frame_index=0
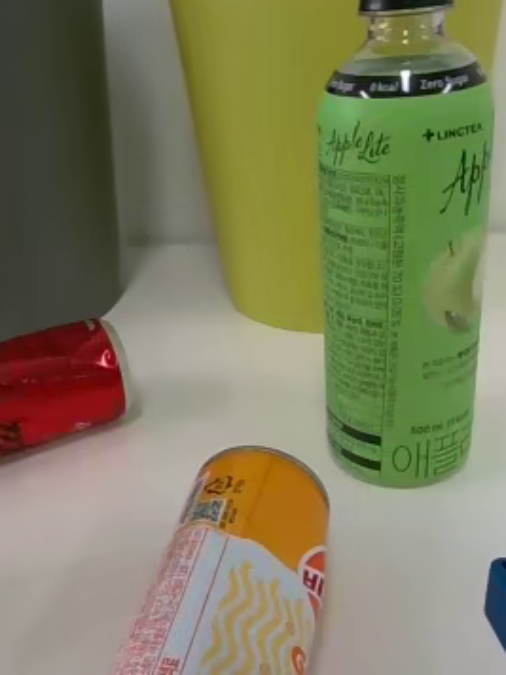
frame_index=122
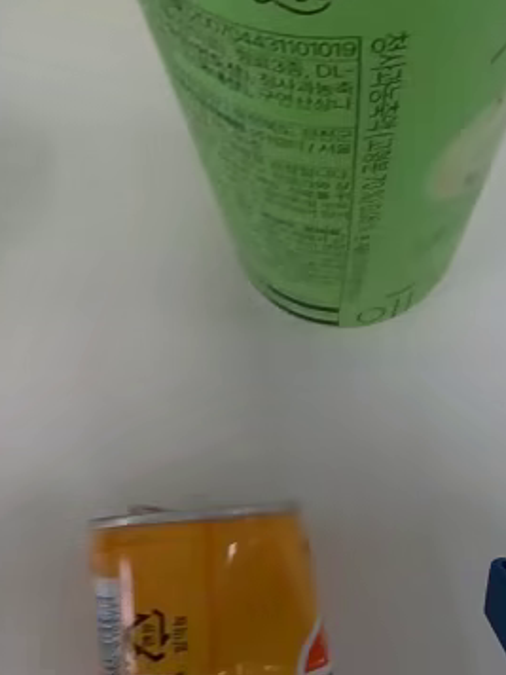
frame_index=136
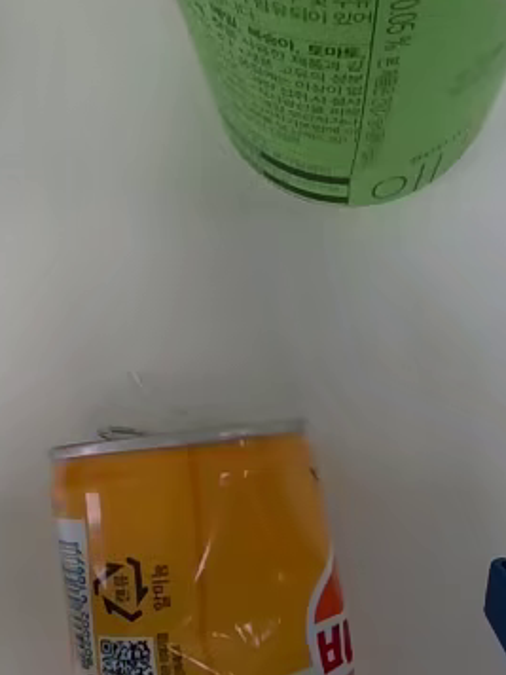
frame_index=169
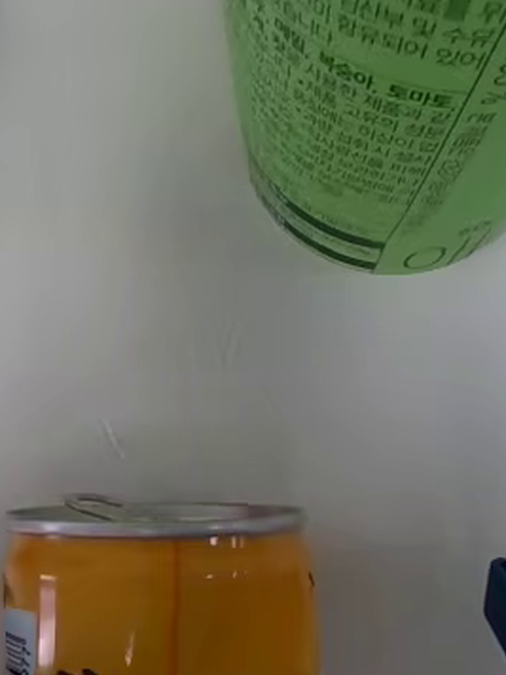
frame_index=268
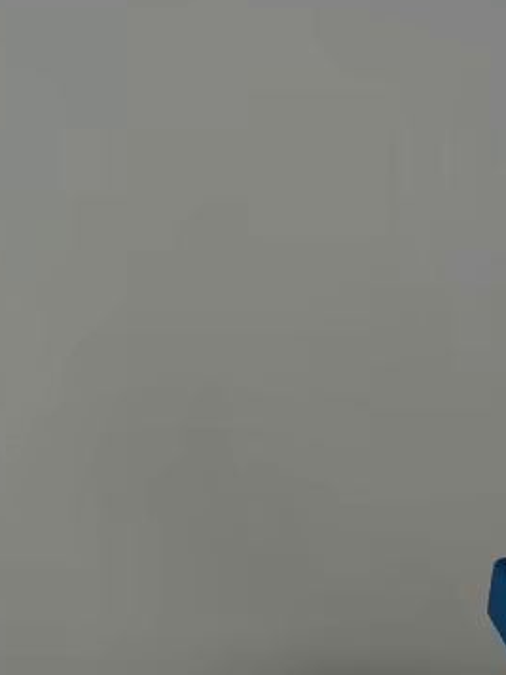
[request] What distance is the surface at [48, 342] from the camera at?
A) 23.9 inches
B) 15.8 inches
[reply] B
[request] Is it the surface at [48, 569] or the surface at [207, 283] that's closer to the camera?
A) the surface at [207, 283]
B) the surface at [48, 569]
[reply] A
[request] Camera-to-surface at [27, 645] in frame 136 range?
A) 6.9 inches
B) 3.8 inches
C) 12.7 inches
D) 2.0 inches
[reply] A
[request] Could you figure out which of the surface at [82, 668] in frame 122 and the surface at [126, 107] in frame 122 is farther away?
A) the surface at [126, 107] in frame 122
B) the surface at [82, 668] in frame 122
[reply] A
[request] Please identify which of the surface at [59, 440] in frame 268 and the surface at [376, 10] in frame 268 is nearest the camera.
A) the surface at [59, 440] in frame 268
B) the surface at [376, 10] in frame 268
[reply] B
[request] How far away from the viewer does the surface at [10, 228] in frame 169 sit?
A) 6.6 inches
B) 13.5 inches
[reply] A
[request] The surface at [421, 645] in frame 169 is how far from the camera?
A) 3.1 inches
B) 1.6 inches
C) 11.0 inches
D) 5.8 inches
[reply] D
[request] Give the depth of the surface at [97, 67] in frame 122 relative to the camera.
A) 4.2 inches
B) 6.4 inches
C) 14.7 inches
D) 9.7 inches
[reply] D
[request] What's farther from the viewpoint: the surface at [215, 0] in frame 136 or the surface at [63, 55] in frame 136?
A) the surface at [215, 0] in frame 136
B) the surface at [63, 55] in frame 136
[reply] B
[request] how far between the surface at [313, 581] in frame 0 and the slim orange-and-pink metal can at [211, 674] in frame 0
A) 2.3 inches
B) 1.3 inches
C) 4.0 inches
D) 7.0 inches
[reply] A
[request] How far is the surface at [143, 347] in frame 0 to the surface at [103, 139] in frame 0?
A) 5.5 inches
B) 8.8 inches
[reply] A
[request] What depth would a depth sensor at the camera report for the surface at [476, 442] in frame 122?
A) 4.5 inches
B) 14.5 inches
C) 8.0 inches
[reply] C
